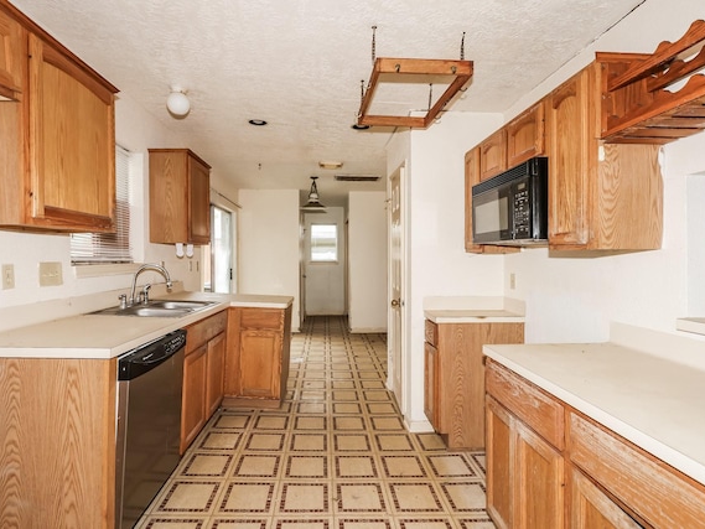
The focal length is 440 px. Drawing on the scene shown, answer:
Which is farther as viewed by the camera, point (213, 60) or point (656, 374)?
point (213, 60)

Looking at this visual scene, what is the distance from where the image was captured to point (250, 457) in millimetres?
2719

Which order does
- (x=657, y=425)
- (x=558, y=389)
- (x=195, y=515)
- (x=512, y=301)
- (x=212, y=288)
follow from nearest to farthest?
(x=657, y=425) → (x=558, y=389) → (x=195, y=515) → (x=512, y=301) → (x=212, y=288)

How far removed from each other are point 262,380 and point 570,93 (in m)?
2.84

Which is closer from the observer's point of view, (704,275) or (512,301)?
(704,275)

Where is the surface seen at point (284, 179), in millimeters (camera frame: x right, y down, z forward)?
(-939, -1183, 6122)

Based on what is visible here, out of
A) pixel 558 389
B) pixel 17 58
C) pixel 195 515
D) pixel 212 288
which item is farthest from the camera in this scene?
pixel 212 288

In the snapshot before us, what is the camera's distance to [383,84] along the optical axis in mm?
2687

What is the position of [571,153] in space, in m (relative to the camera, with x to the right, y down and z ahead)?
(0.89, -0.45, 1.76)

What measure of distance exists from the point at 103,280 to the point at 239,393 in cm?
134

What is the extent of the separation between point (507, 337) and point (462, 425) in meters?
0.63

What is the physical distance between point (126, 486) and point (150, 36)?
2.02 metres

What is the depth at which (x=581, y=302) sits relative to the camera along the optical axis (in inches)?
88.3

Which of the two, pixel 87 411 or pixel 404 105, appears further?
pixel 404 105

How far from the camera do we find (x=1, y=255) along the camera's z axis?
6.37ft

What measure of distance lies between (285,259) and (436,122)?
4449mm

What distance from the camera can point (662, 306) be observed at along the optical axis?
66.5 inches

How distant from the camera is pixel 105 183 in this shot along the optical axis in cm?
219

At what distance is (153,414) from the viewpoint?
2072 mm

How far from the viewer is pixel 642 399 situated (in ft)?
3.93

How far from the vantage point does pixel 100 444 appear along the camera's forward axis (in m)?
1.69

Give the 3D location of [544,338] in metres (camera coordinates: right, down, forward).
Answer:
(1.14, 0.44, 2.58)

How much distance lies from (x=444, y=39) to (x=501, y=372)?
1570 mm
